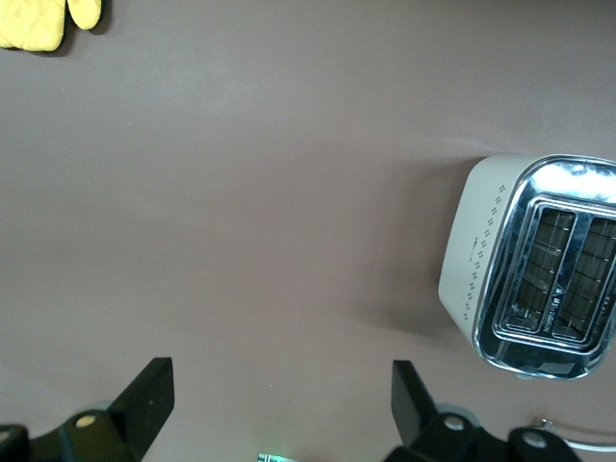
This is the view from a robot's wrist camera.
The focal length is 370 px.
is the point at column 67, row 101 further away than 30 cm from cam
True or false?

true

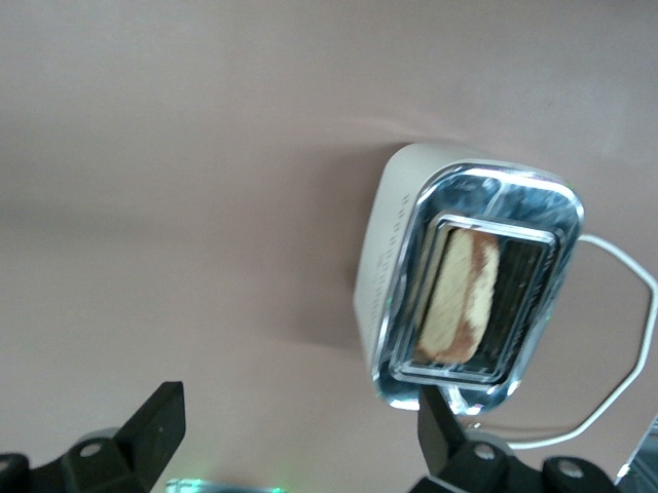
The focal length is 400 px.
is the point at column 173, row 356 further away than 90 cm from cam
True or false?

false

